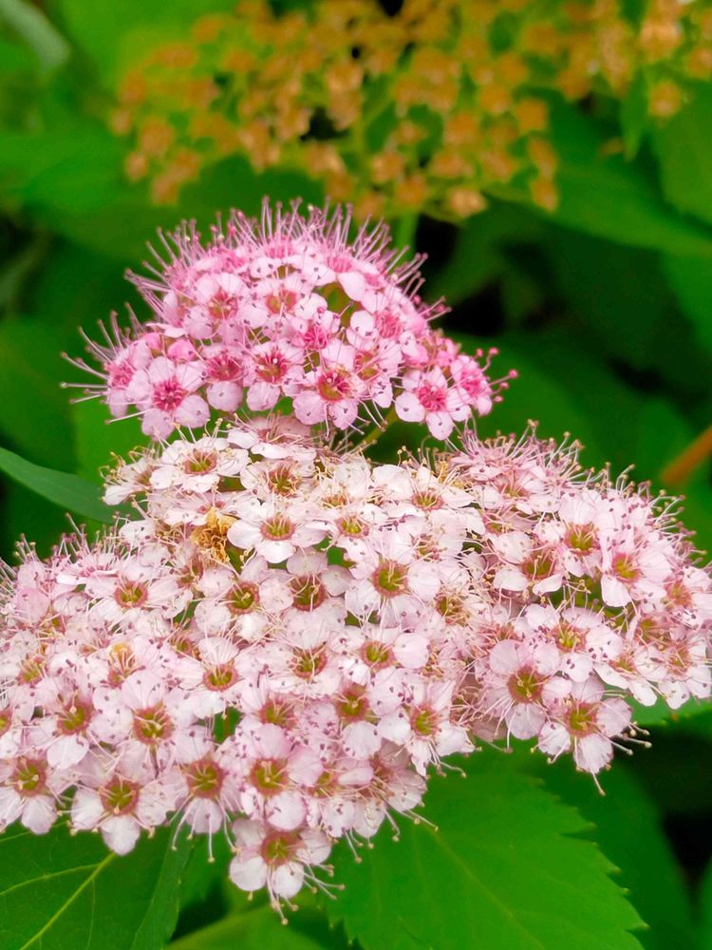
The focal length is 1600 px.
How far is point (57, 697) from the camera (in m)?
0.134
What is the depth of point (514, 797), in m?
0.144
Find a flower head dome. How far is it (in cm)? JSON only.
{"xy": [290, 332], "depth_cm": 14.6}
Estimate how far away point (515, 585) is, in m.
0.139
